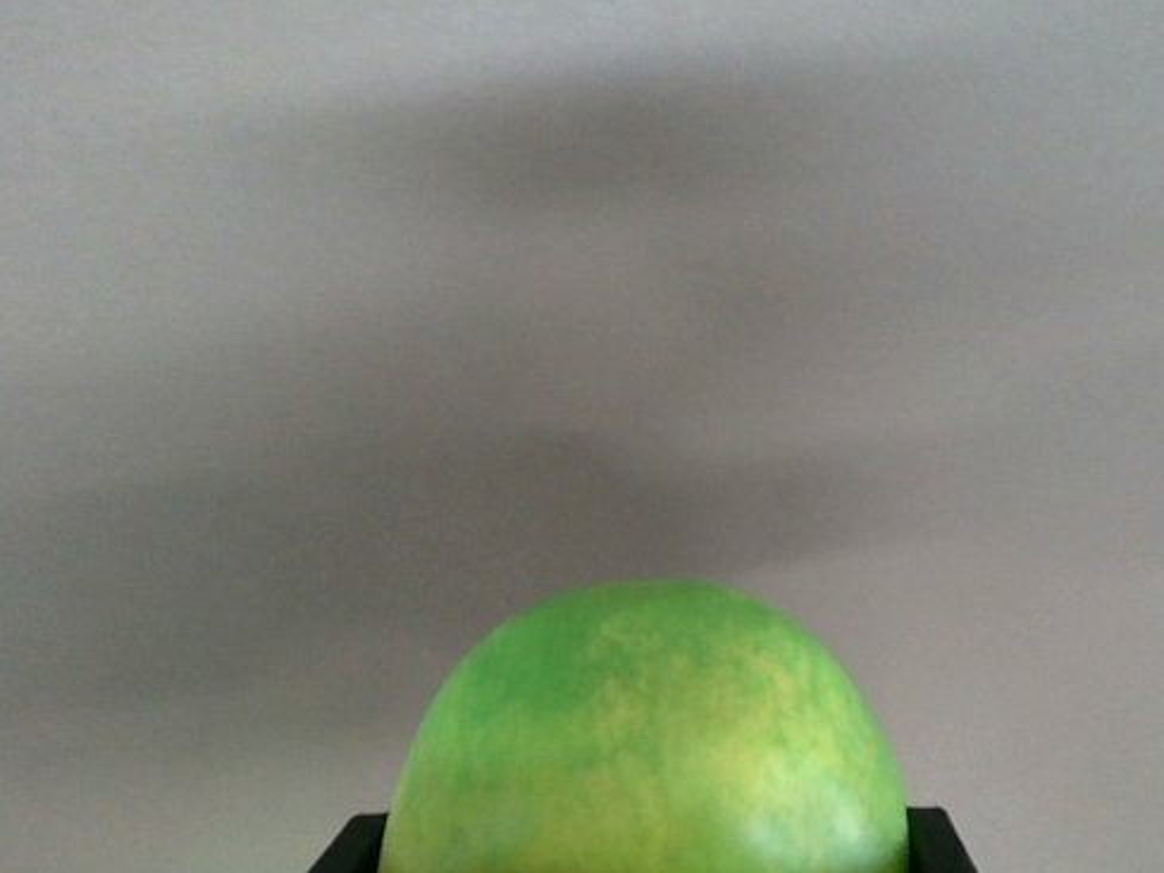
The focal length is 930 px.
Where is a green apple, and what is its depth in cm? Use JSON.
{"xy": [645, 864], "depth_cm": 11.2}
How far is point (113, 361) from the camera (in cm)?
25.9
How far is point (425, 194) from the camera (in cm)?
24.1
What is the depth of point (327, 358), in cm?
26.2
